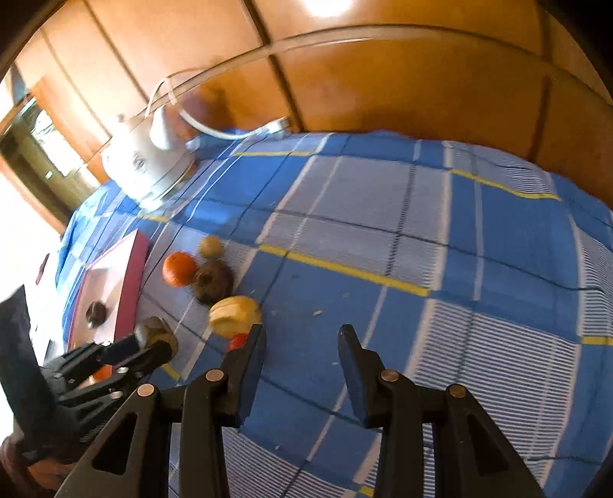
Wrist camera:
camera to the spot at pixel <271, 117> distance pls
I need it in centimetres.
Roughly 35.4 cm
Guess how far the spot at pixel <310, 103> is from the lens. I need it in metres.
Roughly 0.304 m
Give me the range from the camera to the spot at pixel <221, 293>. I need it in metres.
Roughly 0.202 m
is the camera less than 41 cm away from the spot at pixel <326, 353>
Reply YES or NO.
YES
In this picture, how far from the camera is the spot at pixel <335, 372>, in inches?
Roughly 6.2 in
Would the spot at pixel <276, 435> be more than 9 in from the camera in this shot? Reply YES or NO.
NO
